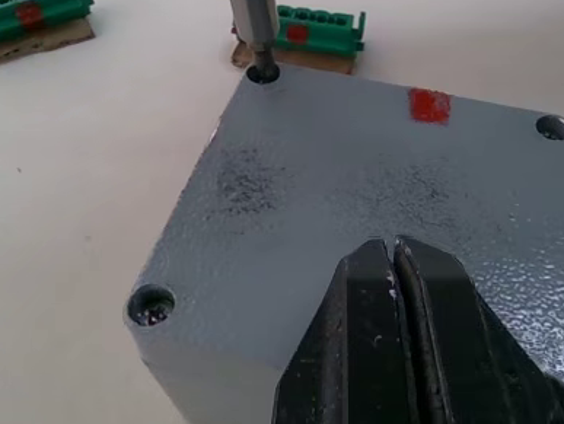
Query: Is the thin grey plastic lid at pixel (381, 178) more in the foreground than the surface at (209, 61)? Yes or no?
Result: Yes.
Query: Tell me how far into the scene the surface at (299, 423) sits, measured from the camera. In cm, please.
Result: 6.2 centimeters.
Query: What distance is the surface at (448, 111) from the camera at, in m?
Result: 0.118 meters.
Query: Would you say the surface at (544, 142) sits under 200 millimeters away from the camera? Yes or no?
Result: Yes.
